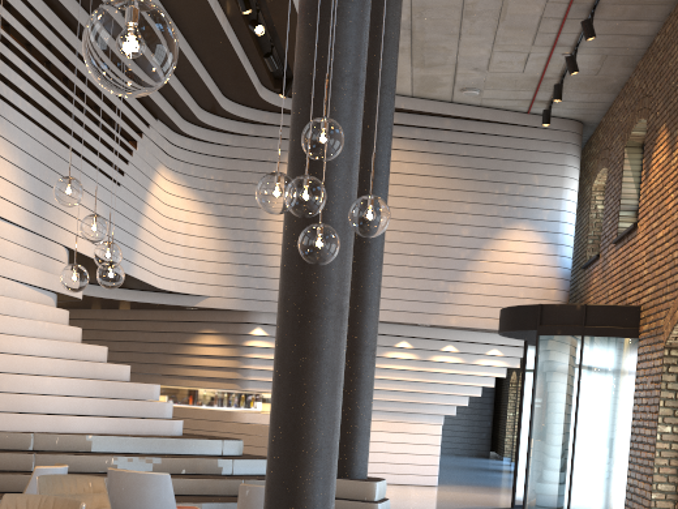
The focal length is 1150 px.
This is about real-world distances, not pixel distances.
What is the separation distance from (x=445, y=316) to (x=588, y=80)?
4111 millimetres

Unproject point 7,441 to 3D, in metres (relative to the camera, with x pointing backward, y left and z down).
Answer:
(-10.17, 3.01, 1.67)

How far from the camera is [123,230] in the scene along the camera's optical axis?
15.1m

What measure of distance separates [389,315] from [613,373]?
16.6ft

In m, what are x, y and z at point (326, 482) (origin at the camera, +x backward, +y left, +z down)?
(-5.88, 0.06, 1.17)

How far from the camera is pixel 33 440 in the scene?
1033cm

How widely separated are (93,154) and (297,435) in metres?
8.51

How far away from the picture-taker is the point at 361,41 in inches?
243

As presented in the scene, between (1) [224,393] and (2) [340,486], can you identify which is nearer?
(2) [340,486]

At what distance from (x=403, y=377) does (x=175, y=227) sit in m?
4.76

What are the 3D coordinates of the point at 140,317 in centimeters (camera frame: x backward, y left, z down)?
(-1966, 340, 106)

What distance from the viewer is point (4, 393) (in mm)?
10304

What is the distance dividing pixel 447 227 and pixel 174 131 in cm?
459

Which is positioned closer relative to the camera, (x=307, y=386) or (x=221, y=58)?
(x=307, y=386)

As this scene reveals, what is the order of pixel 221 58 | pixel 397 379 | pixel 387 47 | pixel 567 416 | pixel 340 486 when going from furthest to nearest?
pixel 397 379
pixel 221 58
pixel 567 416
pixel 387 47
pixel 340 486

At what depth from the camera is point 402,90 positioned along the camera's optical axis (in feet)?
59.8

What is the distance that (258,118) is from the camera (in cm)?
1826

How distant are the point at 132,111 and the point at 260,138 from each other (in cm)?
309

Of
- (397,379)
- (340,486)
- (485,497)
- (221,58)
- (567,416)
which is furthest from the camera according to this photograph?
(397,379)

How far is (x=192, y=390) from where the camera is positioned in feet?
64.7

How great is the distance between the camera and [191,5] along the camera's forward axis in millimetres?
13732

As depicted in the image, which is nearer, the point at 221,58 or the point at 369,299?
the point at 369,299

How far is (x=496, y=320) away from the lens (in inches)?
739
